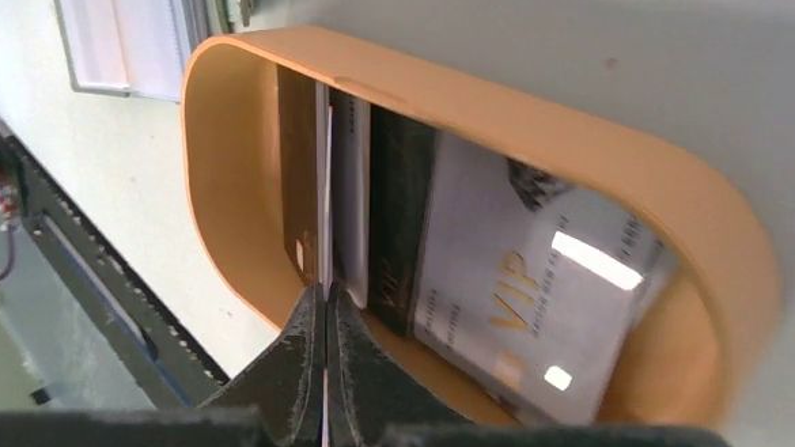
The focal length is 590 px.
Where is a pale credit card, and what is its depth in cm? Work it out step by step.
Location: (521, 302)
Edges: (425, 252), (625, 332)
Size in the image = √((625 − 425)² + (332 − 252)²) = 215 px
Real size ≈ 6.1 cm
Distance = focal length × real size ÷ size in the image = 590 × 6.1 ÷ 215 = 16.7 cm
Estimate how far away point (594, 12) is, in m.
0.140
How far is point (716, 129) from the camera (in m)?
0.129
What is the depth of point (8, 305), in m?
0.962
